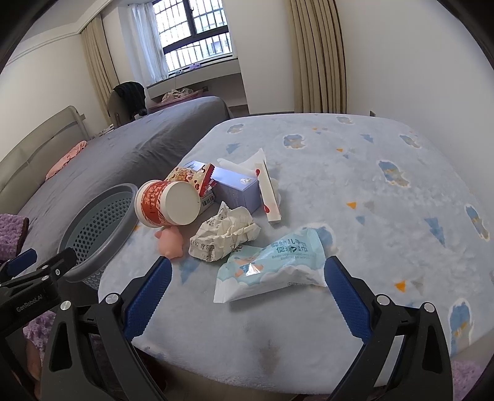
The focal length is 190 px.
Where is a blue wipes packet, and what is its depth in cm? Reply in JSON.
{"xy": [272, 265], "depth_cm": 16.2}
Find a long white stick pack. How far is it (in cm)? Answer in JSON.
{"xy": [269, 191], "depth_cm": 24.3}
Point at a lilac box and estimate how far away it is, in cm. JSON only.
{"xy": [236, 188], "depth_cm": 24.1}
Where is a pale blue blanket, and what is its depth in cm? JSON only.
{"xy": [355, 173], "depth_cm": 29.2}
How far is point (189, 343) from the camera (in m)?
0.147
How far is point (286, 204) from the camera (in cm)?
26.6
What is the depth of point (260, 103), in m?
1.837
